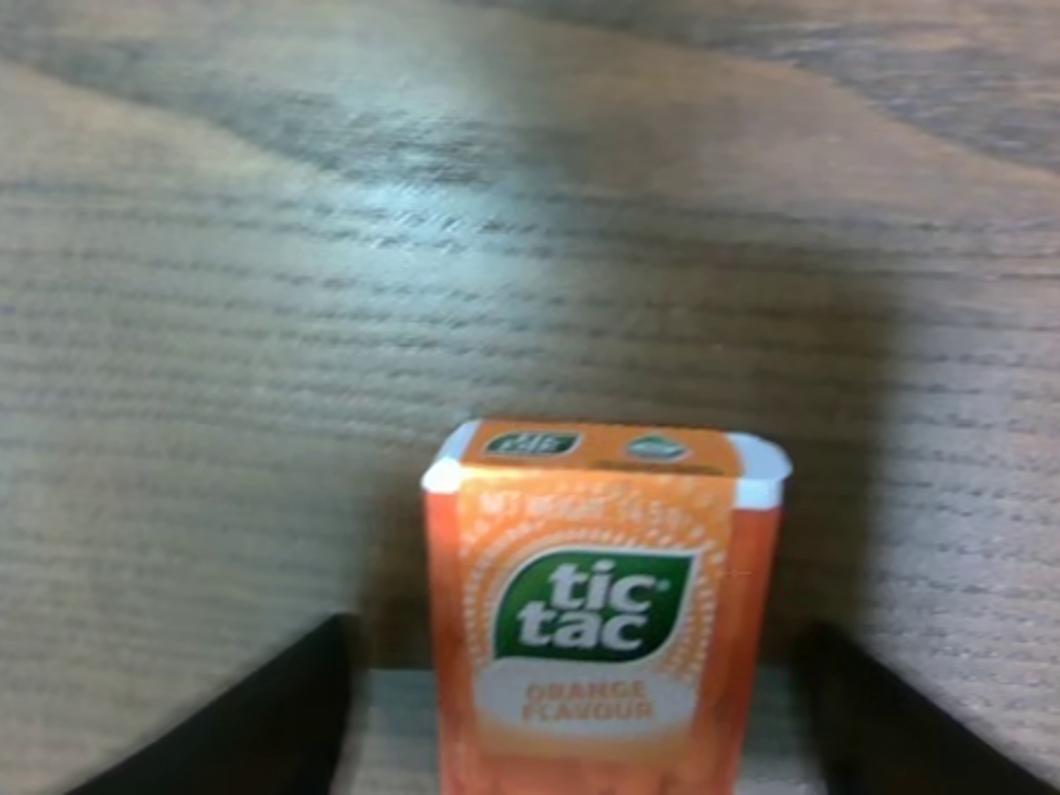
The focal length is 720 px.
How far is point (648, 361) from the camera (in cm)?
8.7
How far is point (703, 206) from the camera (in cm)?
8.1
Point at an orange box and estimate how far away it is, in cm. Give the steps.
Pixel: (603, 522)
Edges: (431, 607), (762, 607)
Size in the image = 762 - 431 = 331 px
True size ≈ 3.5 cm
Distance from the camera = focal length · true size / size in the image = 720 · 3.5 / 331 = 7.6 cm
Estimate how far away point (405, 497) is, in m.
0.093
